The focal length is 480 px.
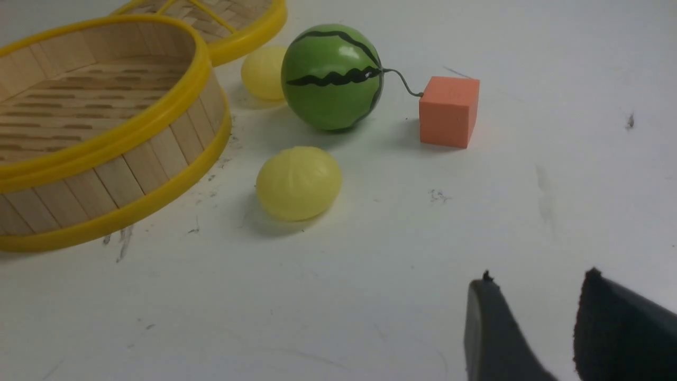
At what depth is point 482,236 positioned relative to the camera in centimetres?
28.6

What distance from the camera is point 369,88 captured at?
341mm

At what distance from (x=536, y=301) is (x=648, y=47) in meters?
0.27

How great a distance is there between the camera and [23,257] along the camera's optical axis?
333 millimetres

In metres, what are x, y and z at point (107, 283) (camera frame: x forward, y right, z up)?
(0.304, -0.152, -0.053)

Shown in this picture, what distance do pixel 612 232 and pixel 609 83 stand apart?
0.15m

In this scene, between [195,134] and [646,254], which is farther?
[195,134]

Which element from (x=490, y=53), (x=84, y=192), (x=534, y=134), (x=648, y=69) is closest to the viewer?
(x=84, y=192)

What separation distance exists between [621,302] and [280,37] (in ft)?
1.58

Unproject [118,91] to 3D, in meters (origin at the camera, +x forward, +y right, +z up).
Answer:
(0.417, -0.199, 0.093)

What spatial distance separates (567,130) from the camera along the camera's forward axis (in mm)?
339

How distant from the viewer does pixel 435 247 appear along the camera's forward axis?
0.29 metres

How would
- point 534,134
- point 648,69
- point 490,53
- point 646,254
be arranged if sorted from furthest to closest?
point 490,53, point 648,69, point 534,134, point 646,254

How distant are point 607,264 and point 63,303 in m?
0.32

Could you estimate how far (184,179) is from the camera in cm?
35.1

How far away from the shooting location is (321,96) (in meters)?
0.34

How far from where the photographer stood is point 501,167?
1.061ft

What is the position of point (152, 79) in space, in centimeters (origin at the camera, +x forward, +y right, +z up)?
(42.0, -17.1, 10.4)

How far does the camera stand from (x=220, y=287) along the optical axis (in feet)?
0.95

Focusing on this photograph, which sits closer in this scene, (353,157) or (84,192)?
(84,192)

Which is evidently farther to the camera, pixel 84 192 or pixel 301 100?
pixel 301 100

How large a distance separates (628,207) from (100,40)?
0.45 metres

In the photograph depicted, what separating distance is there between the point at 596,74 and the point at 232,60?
1.104ft
